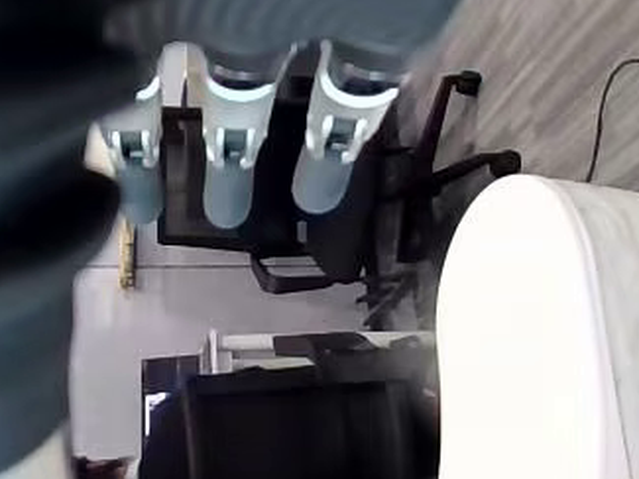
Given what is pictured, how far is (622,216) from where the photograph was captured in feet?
2.430

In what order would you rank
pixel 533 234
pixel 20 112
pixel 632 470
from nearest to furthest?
1. pixel 20 112
2. pixel 632 470
3. pixel 533 234

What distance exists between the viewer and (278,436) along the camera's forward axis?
3.550ft

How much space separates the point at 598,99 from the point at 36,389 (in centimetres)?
129.9

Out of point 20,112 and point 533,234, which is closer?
point 20,112

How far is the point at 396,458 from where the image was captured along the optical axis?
1.099 m

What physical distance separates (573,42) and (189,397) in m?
1.015

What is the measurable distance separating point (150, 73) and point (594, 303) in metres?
0.663

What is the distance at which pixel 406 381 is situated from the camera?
116.3 cm

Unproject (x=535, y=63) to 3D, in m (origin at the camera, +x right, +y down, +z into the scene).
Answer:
(0.453, -0.372, 1.430)

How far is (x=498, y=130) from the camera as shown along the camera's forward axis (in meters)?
1.579

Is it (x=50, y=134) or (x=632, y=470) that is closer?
(x=50, y=134)

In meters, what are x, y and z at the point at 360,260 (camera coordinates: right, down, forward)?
(0.100, 0.057, 1.559)

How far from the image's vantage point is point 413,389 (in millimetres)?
1161

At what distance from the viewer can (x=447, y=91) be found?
65.30 inches

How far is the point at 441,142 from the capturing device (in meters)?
1.888

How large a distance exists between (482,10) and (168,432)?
51.74 inches

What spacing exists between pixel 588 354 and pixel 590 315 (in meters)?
0.041

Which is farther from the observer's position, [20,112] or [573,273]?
[573,273]

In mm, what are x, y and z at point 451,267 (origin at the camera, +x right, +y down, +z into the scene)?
(184, 44, 900)

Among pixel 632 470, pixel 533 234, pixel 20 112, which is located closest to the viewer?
pixel 20 112

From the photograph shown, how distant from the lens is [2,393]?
56 mm

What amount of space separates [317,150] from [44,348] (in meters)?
0.106
